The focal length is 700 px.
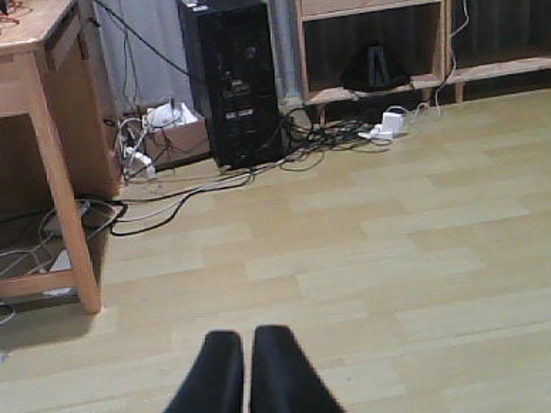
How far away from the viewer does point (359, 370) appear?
1550 mm

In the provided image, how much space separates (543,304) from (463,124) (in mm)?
1238

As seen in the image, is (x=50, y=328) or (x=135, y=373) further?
(x=50, y=328)

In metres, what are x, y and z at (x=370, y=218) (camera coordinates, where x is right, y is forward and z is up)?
(0.293, 2.181, -0.038)

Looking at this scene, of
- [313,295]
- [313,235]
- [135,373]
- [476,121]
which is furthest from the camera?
[476,121]

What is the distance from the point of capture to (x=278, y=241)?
6.903ft

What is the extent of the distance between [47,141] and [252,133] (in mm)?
1071

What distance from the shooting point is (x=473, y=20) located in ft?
10.603

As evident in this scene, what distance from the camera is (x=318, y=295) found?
5.987 ft

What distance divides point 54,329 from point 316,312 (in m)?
0.635

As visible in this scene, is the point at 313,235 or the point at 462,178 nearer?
the point at 313,235

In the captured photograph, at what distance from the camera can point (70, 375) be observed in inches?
58.98

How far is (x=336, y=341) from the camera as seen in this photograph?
64.97 inches

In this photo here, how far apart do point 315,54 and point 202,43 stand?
0.882 m

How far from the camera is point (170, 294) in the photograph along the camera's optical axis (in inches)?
74.99

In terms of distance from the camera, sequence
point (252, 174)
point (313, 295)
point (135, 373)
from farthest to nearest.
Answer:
1. point (252, 174)
2. point (313, 295)
3. point (135, 373)

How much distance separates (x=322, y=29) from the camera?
3.136 metres

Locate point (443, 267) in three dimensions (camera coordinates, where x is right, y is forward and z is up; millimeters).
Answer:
(445, 1891, -161)

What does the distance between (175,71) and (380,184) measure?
48.97 inches

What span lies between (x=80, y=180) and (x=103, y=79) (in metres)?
0.386

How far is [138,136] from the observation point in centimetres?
272.1

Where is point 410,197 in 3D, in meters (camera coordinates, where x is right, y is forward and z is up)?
(0.435, 2.288, 0.029)
